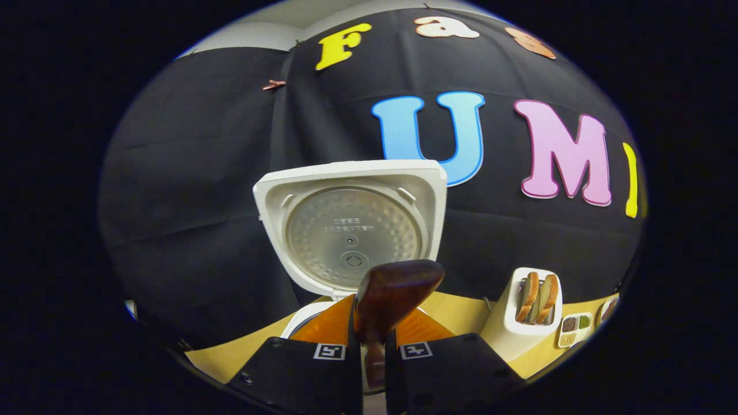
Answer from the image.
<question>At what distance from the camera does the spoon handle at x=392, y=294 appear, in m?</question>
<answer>about 0.064 meters</answer>
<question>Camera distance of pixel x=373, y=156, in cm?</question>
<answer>about 54.5 centimeters</answer>
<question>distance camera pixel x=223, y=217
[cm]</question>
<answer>about 61.9 centimeters</answer>
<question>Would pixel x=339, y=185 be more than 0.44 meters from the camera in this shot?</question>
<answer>no</answer>
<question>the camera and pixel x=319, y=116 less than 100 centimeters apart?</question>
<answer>yes</answer>
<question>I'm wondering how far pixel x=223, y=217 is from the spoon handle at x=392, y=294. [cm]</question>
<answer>about 85.7 centimeters</answer>
